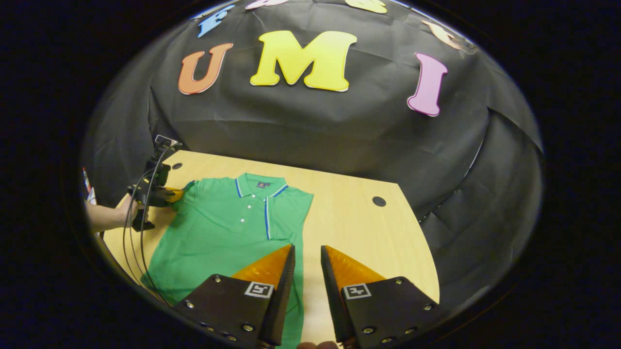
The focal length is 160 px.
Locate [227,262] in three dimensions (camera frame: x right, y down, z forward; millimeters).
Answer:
(-180, 206, 253)

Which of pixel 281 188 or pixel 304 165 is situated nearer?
pixel 281 188

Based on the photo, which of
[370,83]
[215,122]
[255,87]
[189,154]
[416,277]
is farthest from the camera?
[189,154]

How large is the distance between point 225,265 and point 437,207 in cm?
101.4

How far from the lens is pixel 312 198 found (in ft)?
1.617

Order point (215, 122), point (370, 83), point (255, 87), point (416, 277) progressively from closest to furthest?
point (416, 277), point (370, 83), point (255, 87), point (215, 122)

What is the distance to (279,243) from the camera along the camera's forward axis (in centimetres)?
32.9

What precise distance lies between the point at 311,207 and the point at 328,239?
5.19 inches

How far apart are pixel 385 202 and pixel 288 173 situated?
15.57 inches

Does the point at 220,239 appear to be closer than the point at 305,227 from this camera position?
Yes

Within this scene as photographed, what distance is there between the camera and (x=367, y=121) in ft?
1.645

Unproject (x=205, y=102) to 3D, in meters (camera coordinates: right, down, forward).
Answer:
(-0.454, -0.371, 0.479)

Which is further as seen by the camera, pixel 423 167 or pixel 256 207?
pixel 423 167

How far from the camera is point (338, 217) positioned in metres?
0.435

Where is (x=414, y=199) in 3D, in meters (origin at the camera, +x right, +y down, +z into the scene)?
(0.553, 0.130, 0.693)

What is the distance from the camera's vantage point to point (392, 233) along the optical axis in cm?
39.1

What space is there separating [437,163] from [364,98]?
478mm

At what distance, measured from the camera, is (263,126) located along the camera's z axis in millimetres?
556

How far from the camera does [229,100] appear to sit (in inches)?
19.32

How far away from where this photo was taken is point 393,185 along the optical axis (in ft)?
2.083

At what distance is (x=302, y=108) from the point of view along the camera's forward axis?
0.502 meters

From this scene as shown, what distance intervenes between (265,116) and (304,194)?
36.3cm

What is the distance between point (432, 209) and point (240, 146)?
43.08 inches
